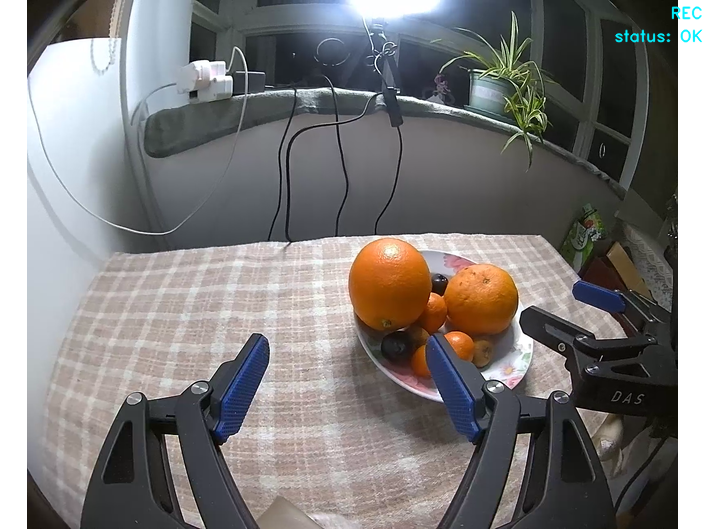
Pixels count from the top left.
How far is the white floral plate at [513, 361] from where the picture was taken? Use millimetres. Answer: 176 mm
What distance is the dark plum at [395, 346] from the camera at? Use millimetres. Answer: 173 mm
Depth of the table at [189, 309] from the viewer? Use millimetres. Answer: 228 mm
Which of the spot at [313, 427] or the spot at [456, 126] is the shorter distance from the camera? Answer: the spot at [313, 427]
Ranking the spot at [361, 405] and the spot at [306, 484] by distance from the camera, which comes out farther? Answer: the spot at [361, 405]
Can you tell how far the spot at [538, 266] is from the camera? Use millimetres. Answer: 331 mm
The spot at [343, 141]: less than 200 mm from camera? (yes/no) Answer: no
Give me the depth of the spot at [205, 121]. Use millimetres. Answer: 311 mm
